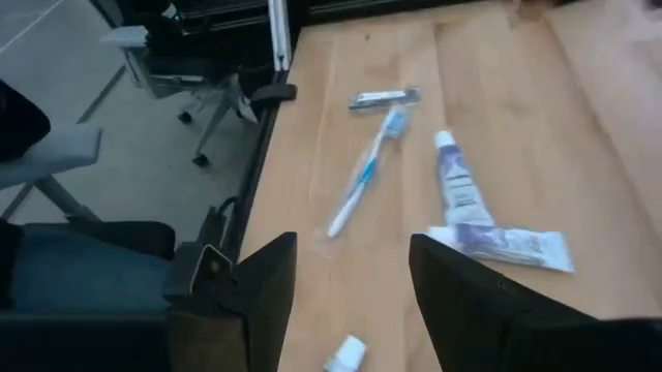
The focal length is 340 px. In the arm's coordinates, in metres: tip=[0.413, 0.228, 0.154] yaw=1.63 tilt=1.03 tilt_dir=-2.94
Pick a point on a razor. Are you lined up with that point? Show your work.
Razor: at (385, 98)
Spot straight below the gripper: (394, 351)
Gap right in the picture ≈ 0.021 m, after correcting for the viewing angle (in raw pixels, the point is left of the landing spot)
Gap up in the picture ≈ 0.263 m
Picture right, in the arm's axes = (cos(yaw), sin(yaw)) = (cos(1.63), sin(1.63)) = (-0.059, 0.998)
Picture up, in the arm's axes = (-sin(yaw), cos(yaw)) = (-0.998, -0.059)
Move = gap right * picture right + gap up * picture up = 0.021 * (-0.059, 0.998) + 0.263 * (-0.998, -0.059) = (-0.264, 0.005) m
Goal = tip + move = (0.413, 0.228) + (-0.264, 0.005) = (0.149, 0.233) m
Distance to move = sqrt((-0.264)^2 + 0.005^2) = 0.264 m
Lined up (within 0.02 m)? 0.264 >= 0.02, so no
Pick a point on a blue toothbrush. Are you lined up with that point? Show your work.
Blue toothbrush: at (361, 181)
Spot straight below the gripper: (394, 351)
Gap right in the picture ≈ -0.014 m
Gap up in the picture ≈ 0.151 m
Picture right, in the arm's axes = (cos(yaw), sin(yaw)) = (cos(1.63), sin(1.63)) = (-0.059, 0.998)
Picture up, in the arm's axes = (-sin(yaw), cos(yaw)) = (-0.998, -0.059)
Move = gap right * picture right + gap up * picture up = -0.014 * (-0.059, 0.998) + 0.151 * (-0.998, -0.059) = (-0.150, -0.023) m
Goal = tip + move = (0.413, 0.228) + (-0.150, -0.023) = (0.263, 0.205) m
Distance to move = sqrt((-0.150)^2 + (-0.023)^2) = 0.152 m
Lined up (within 0.02 m)? 0.152 >= 0.02, so no
